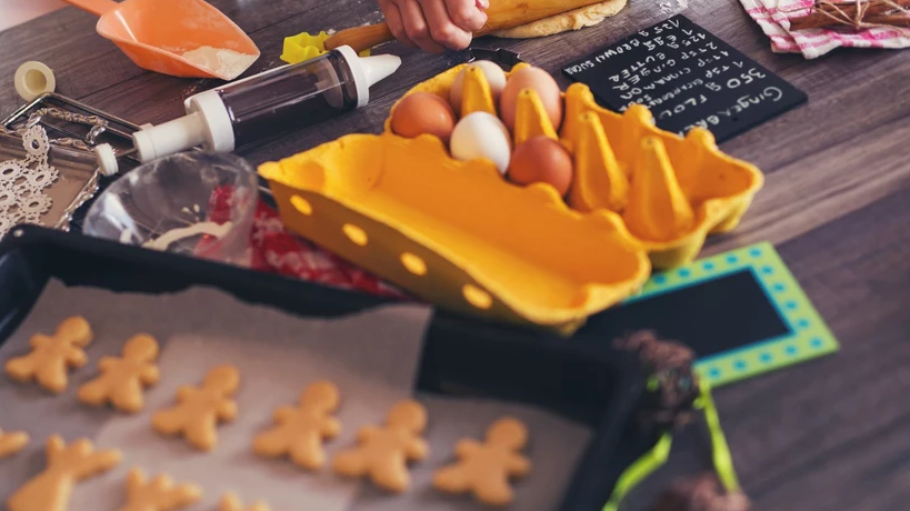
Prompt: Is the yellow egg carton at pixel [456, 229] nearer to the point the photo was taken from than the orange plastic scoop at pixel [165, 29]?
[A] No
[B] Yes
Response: B

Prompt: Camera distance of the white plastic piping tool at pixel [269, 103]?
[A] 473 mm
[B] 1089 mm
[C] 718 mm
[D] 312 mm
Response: B

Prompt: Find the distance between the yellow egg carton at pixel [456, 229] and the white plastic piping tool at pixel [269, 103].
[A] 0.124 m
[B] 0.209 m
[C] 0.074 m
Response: B

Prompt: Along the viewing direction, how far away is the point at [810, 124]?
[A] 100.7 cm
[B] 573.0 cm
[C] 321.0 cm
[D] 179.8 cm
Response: A

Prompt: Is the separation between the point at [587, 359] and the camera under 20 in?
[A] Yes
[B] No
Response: B

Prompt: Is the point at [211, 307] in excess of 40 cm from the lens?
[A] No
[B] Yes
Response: B

